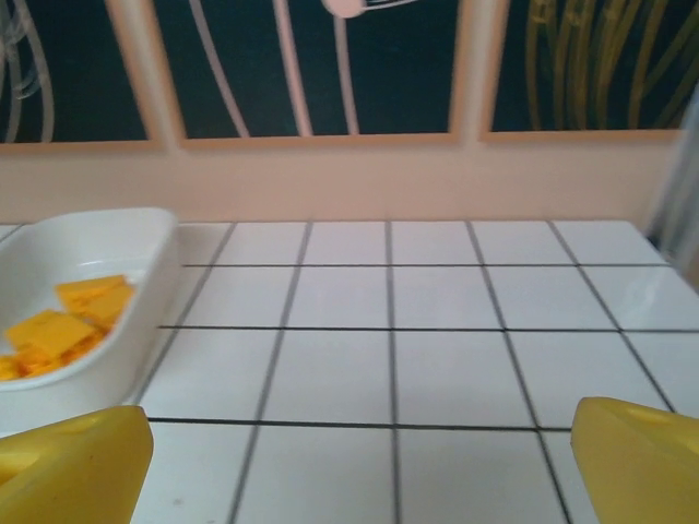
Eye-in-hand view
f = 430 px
**Looking at this photo, what's the depth of pixel column 521, row 402? A rough figure will do.**
13 inches

**How far does the bench located at column 437, row 371 lie from the point of view of this shot? A rough figure will do.**
14 inches

**camera distance: pixel column 695, row 360 less than pixel column 264, row 213? (Y/N)**
Y

**Give me the direct distance from pixel column 132, row 64 to pixel column 521, row 402. A rough figure will do.**
20 inches

**Depth of pixel column 359, row 316 from the viewer? A rough figure will do.**
16 inches

**what depth is pixel column 132, row 64 at
A rough figure will do.**
18 inches

